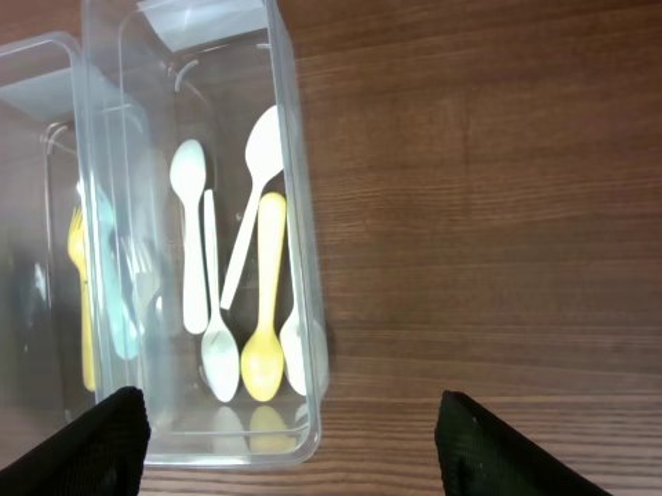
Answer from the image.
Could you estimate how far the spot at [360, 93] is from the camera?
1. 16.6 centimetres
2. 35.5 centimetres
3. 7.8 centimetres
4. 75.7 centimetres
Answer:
2.
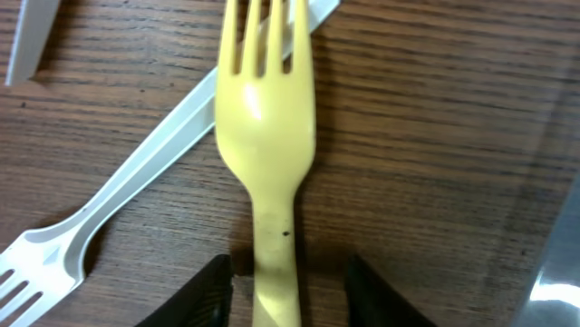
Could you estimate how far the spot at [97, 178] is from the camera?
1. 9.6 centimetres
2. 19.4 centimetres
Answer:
1.
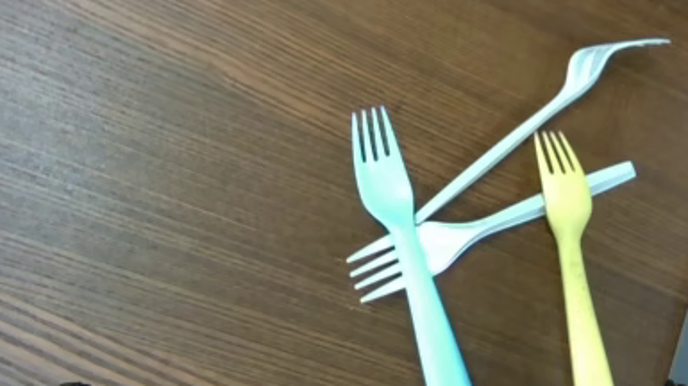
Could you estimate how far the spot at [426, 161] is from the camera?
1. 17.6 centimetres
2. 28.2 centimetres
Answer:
2.
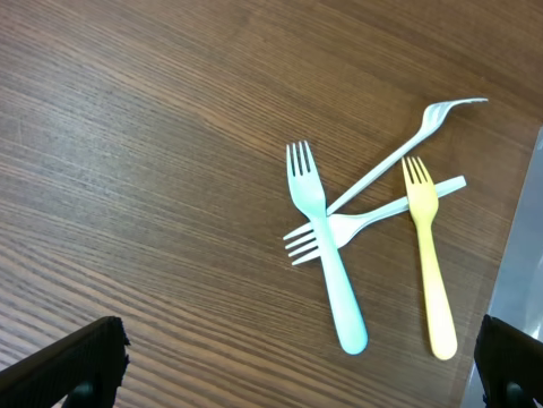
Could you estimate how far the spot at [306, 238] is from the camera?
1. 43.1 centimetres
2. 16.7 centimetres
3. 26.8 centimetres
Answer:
3.
